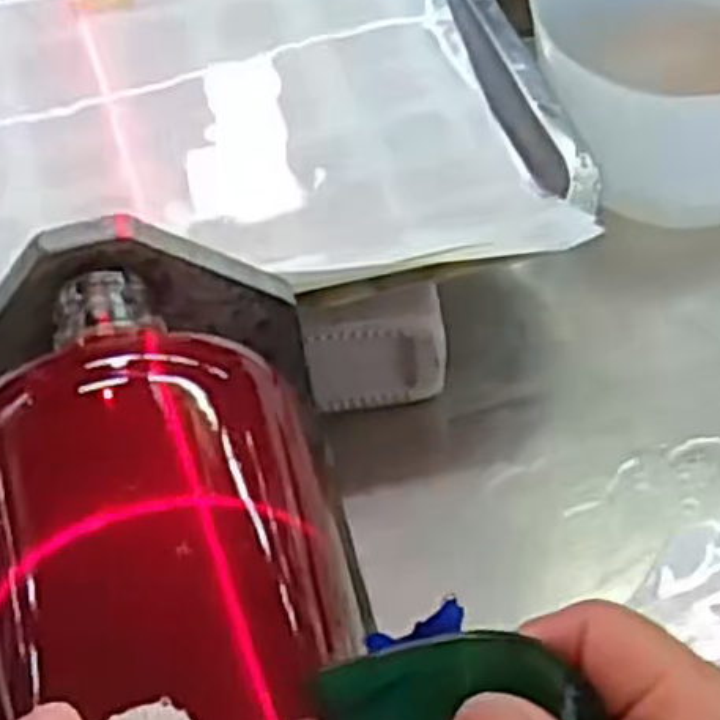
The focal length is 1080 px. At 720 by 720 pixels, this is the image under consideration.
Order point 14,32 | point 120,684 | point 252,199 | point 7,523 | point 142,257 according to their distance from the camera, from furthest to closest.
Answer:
point 14,32
point 252,199
point 142,257
point 7,523
point 120,684

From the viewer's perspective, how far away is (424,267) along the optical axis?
13.98 inches

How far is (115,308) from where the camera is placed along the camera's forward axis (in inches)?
11.09

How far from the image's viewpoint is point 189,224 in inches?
15.40

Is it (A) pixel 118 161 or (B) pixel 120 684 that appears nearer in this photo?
(B) pixel 120 684

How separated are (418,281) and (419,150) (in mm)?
72

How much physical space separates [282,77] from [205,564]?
263 millimetres

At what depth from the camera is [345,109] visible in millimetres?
425

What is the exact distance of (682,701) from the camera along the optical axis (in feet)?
0.733

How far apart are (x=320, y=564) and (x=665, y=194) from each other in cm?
21.7

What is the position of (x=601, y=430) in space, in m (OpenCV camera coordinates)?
(0.088, 0.026, 0.391)

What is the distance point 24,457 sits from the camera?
25.0cm

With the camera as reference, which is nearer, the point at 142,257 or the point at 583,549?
the point at 142,257

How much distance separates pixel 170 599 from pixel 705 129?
27.0 cm

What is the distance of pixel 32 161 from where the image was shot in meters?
0.417

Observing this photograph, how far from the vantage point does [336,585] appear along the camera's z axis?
259mm

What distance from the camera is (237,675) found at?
0.217 metres

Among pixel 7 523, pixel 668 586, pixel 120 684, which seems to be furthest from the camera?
pixel 668 586

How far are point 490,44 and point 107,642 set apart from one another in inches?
11.57

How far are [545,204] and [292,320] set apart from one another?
0.106 metres

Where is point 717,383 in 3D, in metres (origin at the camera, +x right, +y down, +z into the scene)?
(0.133, 0.009, 0.396)

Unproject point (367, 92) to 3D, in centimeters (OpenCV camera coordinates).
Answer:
(0.4, -10.4, 42.9)

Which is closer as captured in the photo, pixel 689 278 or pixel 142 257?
pixel 142 257
